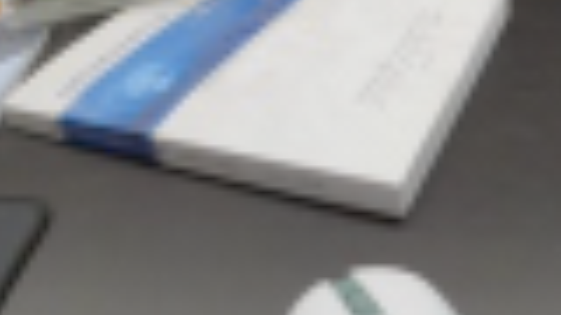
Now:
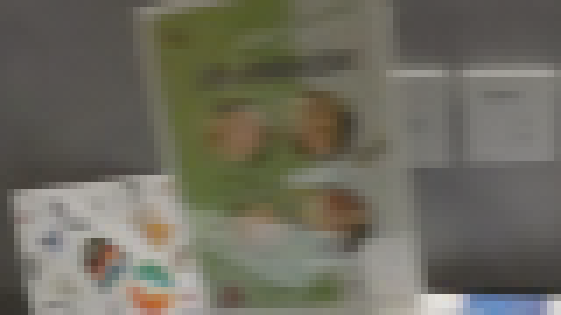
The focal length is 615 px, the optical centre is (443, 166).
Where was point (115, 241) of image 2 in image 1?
out of view
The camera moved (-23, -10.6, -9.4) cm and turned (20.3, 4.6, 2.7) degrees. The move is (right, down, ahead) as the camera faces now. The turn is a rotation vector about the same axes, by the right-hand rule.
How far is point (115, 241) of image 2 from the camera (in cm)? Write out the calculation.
Same point in image 1: out of view, so can't triangulate
Estimated depth: about 56.0 cm
